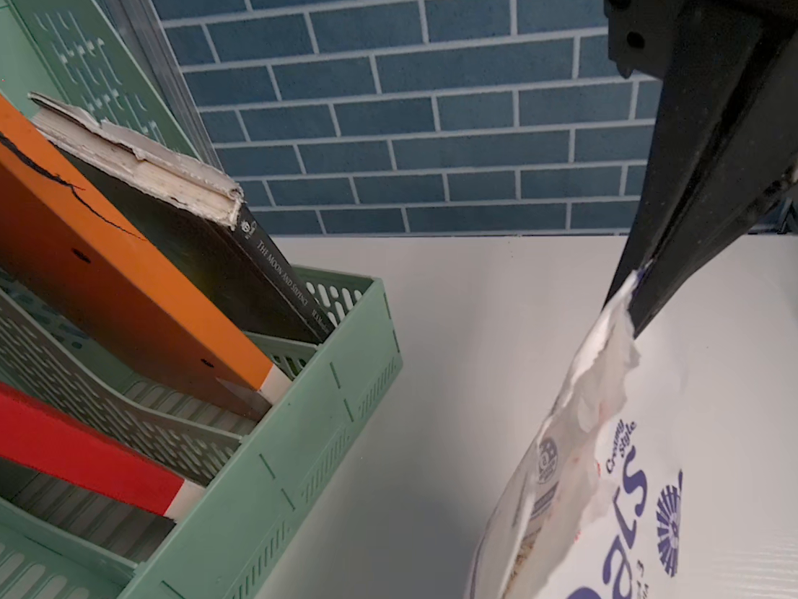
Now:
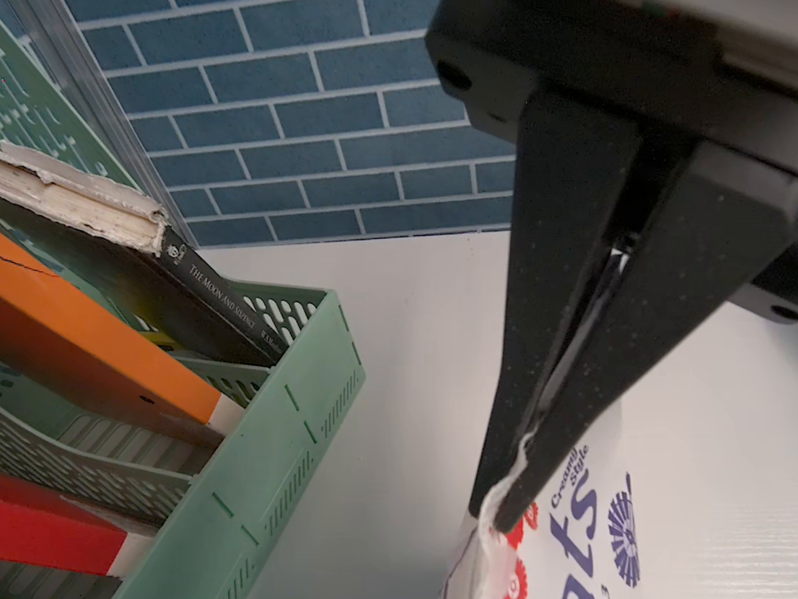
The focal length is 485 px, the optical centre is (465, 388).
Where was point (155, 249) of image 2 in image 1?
[231, 223]
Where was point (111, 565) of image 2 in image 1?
[168, 507]
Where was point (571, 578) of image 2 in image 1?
moved
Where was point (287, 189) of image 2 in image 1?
[339, 185]
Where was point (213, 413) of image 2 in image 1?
[264, 381]
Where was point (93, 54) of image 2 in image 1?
[172, 50]
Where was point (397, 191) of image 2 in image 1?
[443, 193]
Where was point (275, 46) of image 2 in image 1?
[340, 49]
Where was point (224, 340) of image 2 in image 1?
[276, 317]
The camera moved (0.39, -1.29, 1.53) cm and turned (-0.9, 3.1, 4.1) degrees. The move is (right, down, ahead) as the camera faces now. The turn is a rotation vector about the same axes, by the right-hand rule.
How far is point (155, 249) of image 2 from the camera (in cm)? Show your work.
In image 1: (231, 223)
Lens distortion: small, but non-square pixels can throw off triangulation
Depth ≈ 21.3 cm
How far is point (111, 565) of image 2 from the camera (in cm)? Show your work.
In image 1: (168, 507)
Lens distortion: small, but non-square pixels can throw off triangulation
Depth ≈ 22.6 cm
